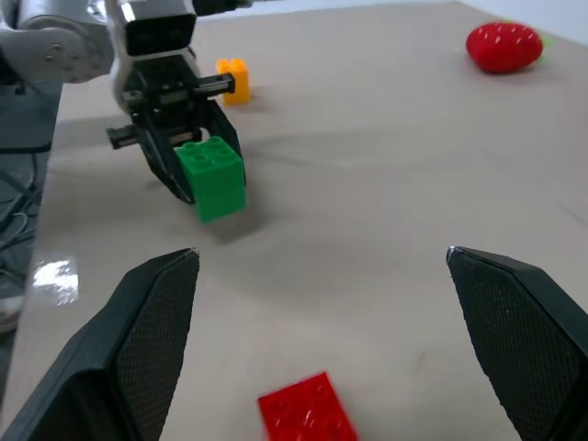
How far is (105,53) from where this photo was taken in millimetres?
272

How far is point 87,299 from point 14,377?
49 millimetres

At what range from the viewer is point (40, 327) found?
200mm

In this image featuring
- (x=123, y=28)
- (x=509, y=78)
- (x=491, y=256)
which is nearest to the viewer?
(x=491, y=256)

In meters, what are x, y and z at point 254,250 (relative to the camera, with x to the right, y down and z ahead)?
(-0.023, 0.020, 0.241)

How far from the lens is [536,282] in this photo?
0.07 meters

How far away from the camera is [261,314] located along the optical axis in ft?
0.67

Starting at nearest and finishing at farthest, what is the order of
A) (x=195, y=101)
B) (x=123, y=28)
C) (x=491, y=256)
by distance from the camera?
(x=491, y=256)
(x=123, y=28)
(x=195, y=101)

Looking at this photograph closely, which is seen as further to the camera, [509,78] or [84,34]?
[509,78]

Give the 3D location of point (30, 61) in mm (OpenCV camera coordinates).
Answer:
(-184, -113, 257)

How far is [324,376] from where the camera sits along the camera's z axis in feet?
0.47

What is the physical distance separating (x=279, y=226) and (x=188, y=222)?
2.59 inches

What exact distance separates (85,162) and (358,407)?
298 millimetres

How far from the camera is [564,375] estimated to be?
0.06 metres

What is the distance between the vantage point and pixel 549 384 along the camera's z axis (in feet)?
0.21

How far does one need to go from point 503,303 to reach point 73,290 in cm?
22.8

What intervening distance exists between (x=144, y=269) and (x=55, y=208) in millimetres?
248

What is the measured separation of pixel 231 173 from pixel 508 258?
0.16 m

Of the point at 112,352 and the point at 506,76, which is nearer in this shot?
the point at 112,352

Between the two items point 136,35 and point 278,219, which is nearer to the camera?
point 136,35

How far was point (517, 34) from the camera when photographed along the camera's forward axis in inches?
18.10

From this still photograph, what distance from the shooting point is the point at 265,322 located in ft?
0.66

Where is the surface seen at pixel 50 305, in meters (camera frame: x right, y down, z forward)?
(-0.139, 0.050, 0.211)
